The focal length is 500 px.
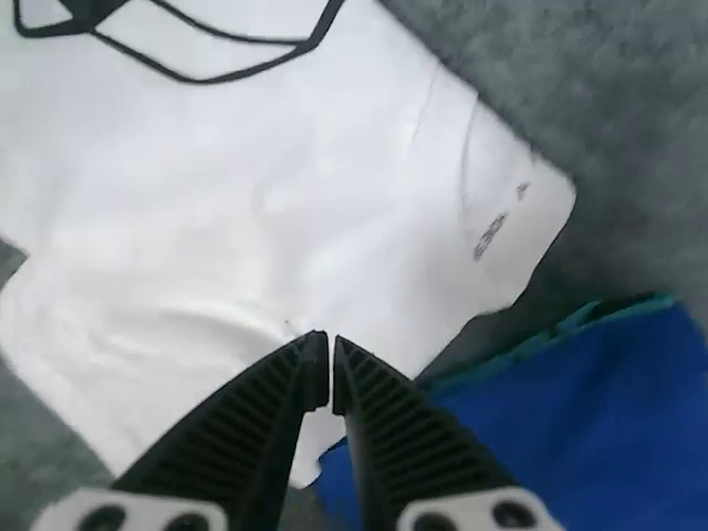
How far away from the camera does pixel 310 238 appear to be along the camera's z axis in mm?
204

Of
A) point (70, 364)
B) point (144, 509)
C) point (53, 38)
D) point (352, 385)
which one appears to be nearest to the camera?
point (144, 509)

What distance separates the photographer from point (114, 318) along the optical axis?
0.655ft

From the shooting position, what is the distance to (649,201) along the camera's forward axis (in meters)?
0.224

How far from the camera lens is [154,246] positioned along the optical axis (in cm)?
19.5

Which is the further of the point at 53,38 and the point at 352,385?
the point at 53,38

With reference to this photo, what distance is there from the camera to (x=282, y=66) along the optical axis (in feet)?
0.609

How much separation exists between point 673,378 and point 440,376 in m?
0.094

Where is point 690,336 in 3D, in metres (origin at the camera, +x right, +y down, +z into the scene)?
(0.130, 0.028, 0.199)

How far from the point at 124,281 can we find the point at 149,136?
0.188 ft

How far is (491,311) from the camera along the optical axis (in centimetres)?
22.5

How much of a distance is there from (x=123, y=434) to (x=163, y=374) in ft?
0.107

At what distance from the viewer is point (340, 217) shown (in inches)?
8.01

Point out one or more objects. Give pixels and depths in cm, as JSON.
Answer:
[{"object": "white shirt", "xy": [254, 199], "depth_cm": 19.6}, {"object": "blue shirt", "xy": [575, 420], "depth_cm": 20.1}]

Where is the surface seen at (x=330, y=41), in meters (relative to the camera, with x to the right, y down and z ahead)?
(-0.013, -0.084, 0.186)

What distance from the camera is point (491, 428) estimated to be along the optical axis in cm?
20.0

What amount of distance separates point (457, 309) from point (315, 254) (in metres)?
0.068

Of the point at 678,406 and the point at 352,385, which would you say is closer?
the point at 352,385
